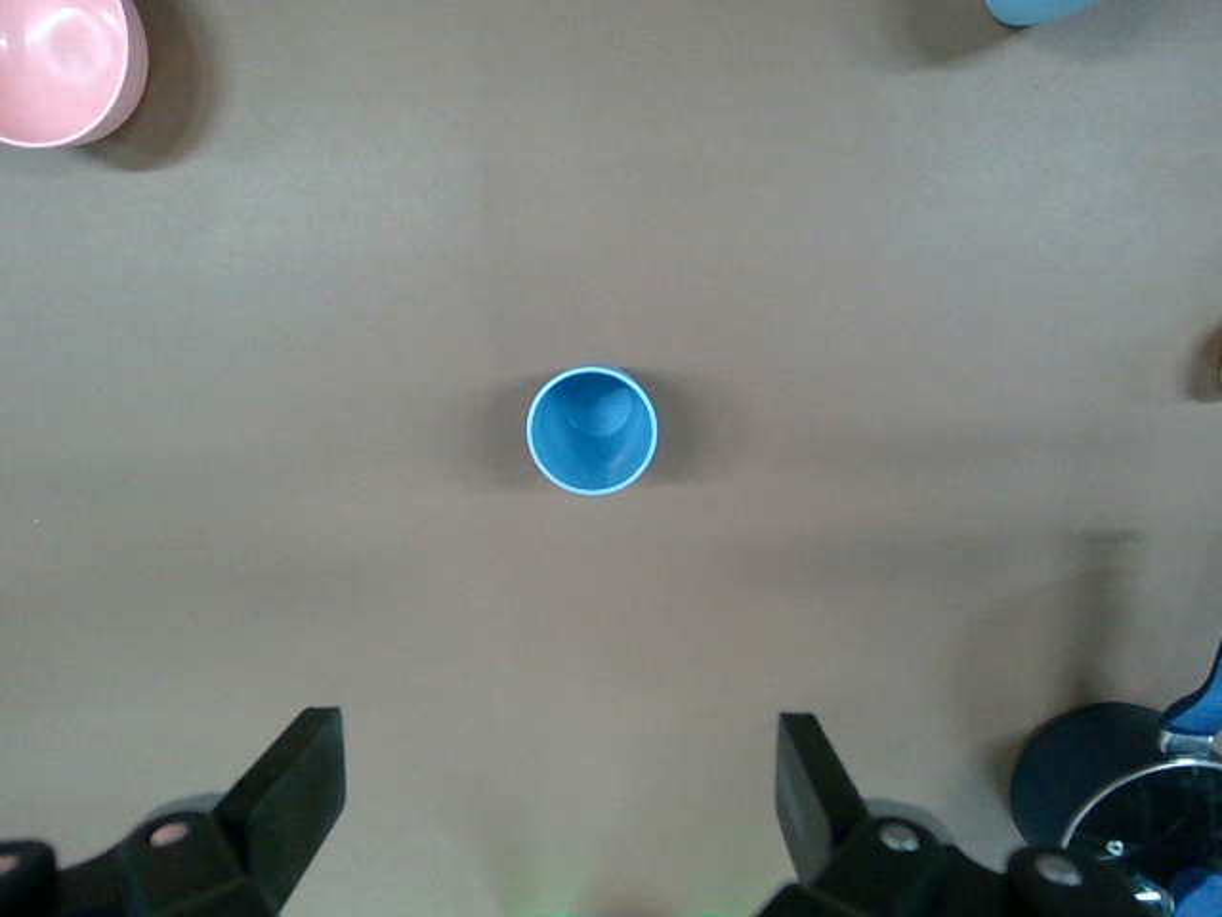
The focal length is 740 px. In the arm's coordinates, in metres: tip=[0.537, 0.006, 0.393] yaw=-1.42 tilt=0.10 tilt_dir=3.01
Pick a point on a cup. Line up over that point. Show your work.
Cup: pixel (592, 421)
Spot straight below the gripper: (610, 431)
Offset right in the image ≈ -0.012 m
Offset up in the image ≈ 0.008 m
Image right, in the arm's axes = (cos(yaw), sin(yaw)) = (cos(-1.42), sin(-1.42)) = (0.150, -0.989)
Image up, in the arm's axes = (-sin(yaw), cos(yaw)) = (0.989, 0.150)
Move = offset right × image right + offset up × image up = -0.012 × (0.150, -0.989) + 0.008 × (0.989, 0.150) = (0.006, 0.013) m
Target = tip + move = (0.537, 0.006) + (0.006, 0.013) = (0.543, 0.019) m
Distance to move = √(0.006² + 0.013²) = 0.014 m
Lined up to begin with (within 0.02 m)? 0.014 < 0.02, so yes
